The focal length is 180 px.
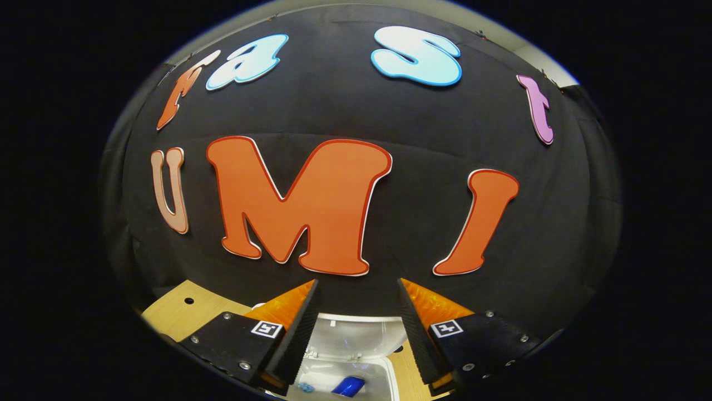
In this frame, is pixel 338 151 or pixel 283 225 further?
pixel 283 225

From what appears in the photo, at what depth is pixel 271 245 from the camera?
0.311 metres

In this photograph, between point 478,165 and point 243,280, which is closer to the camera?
point 478,165

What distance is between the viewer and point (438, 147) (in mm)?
253

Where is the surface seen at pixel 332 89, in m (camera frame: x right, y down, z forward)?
(-0.039, -0.208, 0.223)

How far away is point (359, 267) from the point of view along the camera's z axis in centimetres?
32.9

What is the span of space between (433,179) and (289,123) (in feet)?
0.828

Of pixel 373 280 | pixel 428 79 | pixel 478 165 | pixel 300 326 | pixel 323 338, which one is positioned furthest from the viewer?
pixel 323 338

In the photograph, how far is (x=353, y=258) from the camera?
0.320 metres

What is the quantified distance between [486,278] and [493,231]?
0.182 metres

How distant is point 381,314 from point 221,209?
496 mm

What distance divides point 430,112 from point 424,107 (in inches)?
0.51

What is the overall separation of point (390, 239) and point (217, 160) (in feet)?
1.199

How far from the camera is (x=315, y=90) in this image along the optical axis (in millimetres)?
222

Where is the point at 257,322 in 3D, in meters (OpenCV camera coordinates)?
(-0.053, 0.069, 0.063)

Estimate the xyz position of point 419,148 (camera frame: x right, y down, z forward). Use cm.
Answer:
(9.7, -10.2, 25.4)

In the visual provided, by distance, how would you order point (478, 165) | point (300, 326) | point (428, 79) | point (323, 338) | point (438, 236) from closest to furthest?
point (300, 326) → point (428, 79) → point (478, 165) → point (438, 236) → point (323, 338)

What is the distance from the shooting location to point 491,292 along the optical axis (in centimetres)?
39.0

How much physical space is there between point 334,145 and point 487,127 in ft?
0.937

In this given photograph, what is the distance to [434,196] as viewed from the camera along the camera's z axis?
28.0 centimetres

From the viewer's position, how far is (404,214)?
29.1 centimetres

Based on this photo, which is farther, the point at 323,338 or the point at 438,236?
the point at 323,338

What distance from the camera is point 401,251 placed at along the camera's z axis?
1.051 feet
